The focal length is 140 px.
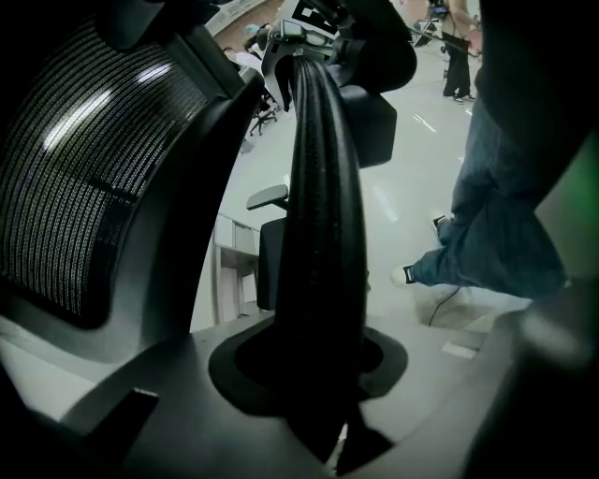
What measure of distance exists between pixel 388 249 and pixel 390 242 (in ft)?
0.155

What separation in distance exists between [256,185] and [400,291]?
1.881 meters

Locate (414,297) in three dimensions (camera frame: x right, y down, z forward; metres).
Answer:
(0.703, 0.366, 0.709)

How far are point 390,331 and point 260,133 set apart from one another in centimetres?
333.0

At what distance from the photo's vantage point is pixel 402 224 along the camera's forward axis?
0.852m

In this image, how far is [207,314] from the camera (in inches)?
20.42

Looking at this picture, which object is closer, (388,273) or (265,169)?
(388,273)

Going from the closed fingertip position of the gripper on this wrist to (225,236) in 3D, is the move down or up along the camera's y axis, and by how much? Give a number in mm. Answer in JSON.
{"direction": "up", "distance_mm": 73}

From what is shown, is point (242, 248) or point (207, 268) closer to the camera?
point (207, 268)

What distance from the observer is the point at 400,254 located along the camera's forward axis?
820mm

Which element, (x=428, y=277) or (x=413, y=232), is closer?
(x=428, y=277)

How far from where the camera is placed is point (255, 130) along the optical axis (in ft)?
8.103

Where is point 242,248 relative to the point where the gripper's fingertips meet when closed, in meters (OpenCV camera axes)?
(-0.392, 0.005, 0.777)

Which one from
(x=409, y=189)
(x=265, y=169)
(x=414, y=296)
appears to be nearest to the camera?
(x=414, y=296)

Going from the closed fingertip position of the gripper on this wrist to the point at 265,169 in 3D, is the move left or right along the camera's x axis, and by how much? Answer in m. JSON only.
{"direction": "left", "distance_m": 0.499}

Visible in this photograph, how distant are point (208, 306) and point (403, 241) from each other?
117.7 cm

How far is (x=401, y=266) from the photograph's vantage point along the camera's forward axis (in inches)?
31.42

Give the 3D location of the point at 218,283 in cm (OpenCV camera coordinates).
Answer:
(-42.3, 22.7, 64.6)

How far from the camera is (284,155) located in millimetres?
1687

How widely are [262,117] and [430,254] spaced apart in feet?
10.727

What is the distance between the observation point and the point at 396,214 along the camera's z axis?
0.886 m

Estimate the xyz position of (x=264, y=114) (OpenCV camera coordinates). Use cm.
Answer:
(-75.0, -254.4, 227.2)

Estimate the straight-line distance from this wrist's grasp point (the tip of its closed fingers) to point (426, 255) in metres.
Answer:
0.842

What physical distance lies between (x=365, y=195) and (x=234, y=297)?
4.242ft

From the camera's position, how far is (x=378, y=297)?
81.7cm

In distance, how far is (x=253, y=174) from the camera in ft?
6.199

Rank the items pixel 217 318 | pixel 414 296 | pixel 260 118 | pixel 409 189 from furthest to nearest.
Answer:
pixel 260 118, pixel 409 189, pixel 414 296, pixel 217 318
